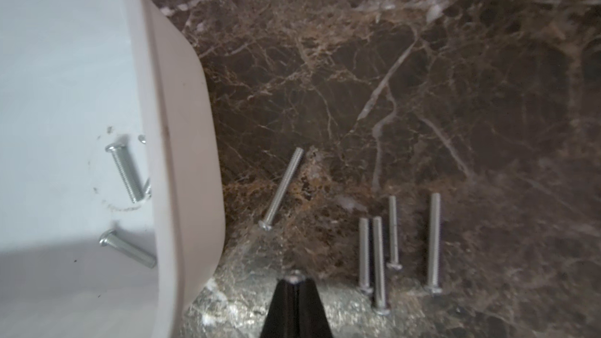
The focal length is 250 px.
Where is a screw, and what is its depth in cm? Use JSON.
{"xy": [266, 223], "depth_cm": 12.8}
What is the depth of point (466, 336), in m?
0.12
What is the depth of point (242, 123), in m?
0.14
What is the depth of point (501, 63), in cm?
11.7
